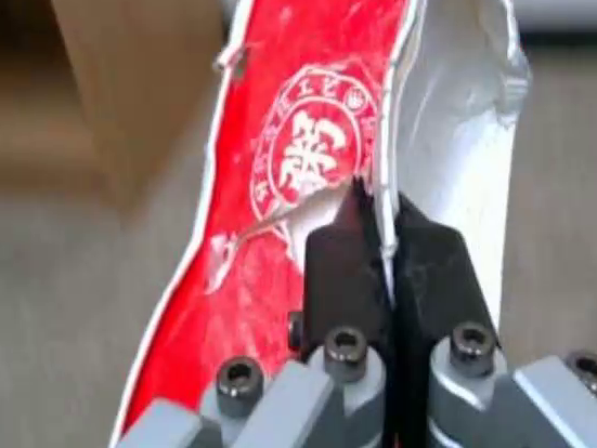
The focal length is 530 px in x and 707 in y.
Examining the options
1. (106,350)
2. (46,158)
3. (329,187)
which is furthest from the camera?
(46,158)

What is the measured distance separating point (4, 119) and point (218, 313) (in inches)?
25.08

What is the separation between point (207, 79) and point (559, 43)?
0.503 metres

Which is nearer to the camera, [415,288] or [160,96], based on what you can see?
[415,288]

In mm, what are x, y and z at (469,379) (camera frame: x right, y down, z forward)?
(29, 20, 89)

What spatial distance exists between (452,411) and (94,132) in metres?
0.545

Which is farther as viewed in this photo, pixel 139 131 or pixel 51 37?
pixel 51 37

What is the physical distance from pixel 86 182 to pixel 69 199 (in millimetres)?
40

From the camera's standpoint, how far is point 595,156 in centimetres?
59.2

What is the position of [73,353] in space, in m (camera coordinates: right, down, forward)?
(-0.211, 0.092, 0.509)

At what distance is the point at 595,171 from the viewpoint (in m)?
0.573

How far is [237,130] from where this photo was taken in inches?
6.65

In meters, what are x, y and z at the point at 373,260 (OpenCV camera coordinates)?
(0.017, 0.006, 0.116)

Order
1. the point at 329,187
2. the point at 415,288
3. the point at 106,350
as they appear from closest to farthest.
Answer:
the point at 415,288 → the point at 329,187 → the point at 106,350

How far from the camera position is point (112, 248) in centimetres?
59.6

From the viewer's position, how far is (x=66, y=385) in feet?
1.593

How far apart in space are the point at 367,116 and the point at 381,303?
0.061 metres

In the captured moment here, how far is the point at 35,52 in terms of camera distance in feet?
2.596

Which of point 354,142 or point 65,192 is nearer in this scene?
point 354,142

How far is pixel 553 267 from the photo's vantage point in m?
0.497

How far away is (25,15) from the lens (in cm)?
88.8

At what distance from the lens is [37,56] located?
0.778 m

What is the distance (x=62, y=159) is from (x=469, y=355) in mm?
601
